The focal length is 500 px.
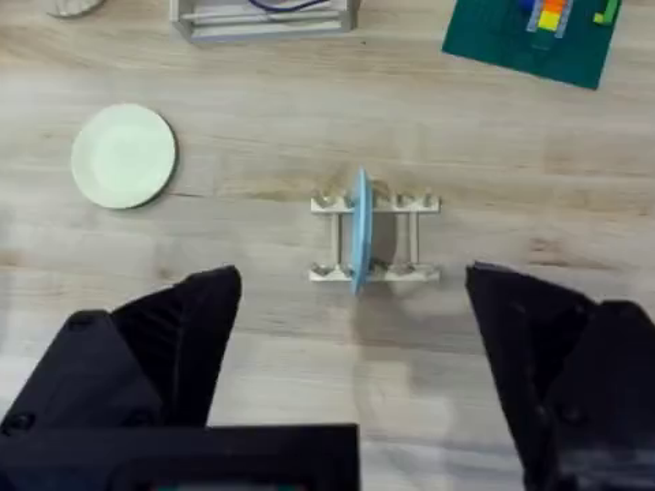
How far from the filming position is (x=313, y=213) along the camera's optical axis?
0.51 m

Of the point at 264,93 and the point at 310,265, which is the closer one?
the point at 310,265

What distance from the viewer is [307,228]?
51.0 centimetres

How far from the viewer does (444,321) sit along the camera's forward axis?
480mm

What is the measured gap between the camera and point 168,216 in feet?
1.75

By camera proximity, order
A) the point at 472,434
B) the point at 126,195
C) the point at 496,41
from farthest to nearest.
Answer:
the point at 126,195
the point at 496,41
the point at 472,434

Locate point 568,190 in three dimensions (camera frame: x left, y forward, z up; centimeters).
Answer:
(-23.6, 47.9, 5.4)

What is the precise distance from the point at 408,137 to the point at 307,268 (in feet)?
0.56

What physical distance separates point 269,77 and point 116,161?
0.618 feet

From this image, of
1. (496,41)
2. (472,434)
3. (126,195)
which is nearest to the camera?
(472,434)

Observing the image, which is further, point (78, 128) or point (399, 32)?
point (78, 128)

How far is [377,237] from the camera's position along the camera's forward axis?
496 mm

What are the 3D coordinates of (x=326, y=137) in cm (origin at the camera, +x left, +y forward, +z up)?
(0.0, 51.9, 11.3)

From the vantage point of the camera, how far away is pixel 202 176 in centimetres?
53.3

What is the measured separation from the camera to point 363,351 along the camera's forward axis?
1.599 feet

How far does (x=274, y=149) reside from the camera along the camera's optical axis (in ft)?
1.72

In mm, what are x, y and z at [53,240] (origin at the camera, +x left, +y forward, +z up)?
(292, 547, 5)

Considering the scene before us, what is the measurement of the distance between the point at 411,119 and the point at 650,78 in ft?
0.79

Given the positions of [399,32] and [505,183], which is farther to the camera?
[399,32]

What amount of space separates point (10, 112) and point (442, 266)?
0.51m

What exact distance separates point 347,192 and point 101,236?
26.5 cm

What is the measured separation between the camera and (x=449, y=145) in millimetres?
500

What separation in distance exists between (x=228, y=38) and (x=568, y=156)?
0.38 meters
